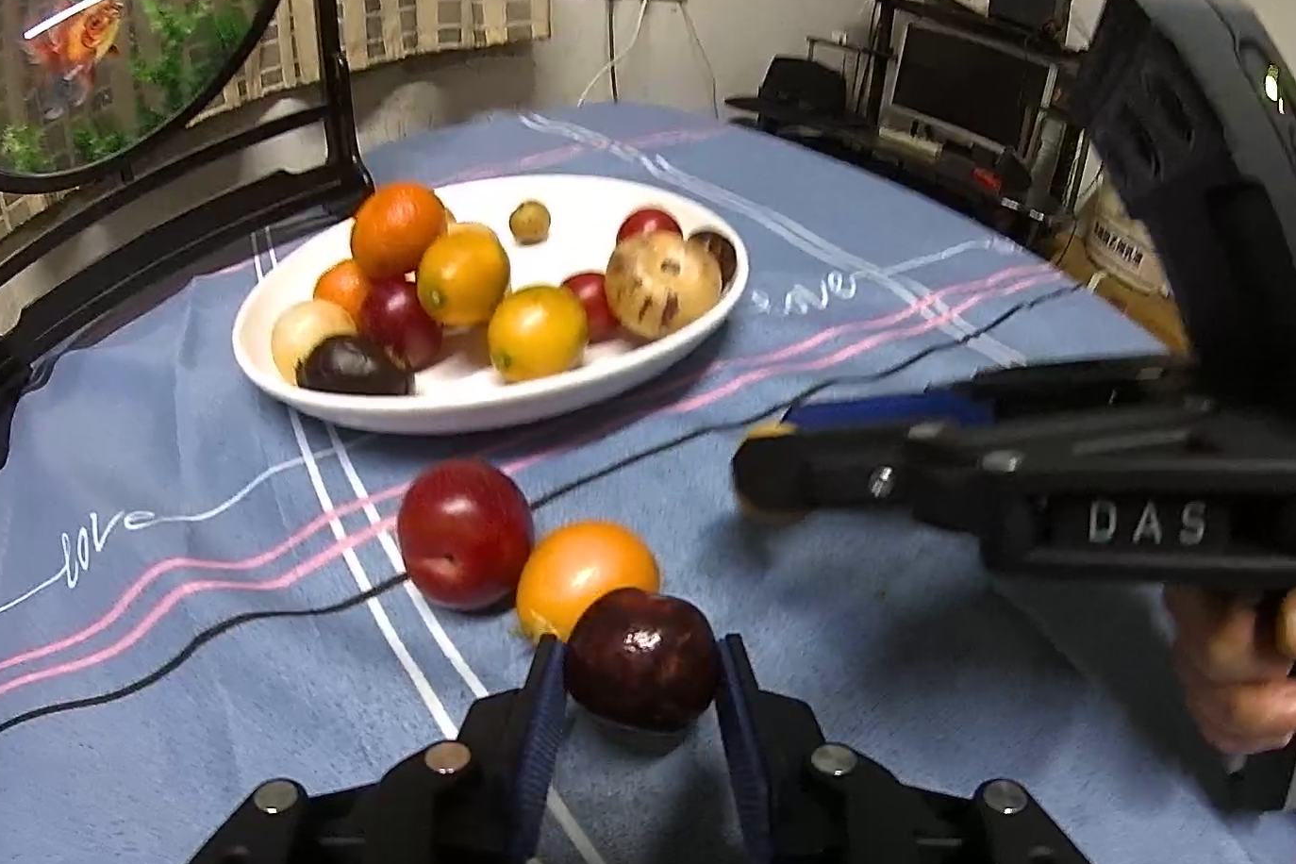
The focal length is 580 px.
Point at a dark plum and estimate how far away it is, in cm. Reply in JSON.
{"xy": [641, 660], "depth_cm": 10.6}
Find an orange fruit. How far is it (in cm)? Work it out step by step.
Pixel: (582, 571)
Endpoints: (515, 608), (643, 540)
Size in the image = √((643 − 515)² + (608 − 540)²) = 145 px
Real size ≈ 3.8 cm
Distance from the camera = focal length × real size ÷ size in the image = 580 × 3.8 ÷ 145 = 15.2 cm
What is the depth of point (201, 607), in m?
0.149
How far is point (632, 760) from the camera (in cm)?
13.9
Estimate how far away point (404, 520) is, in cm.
15.1
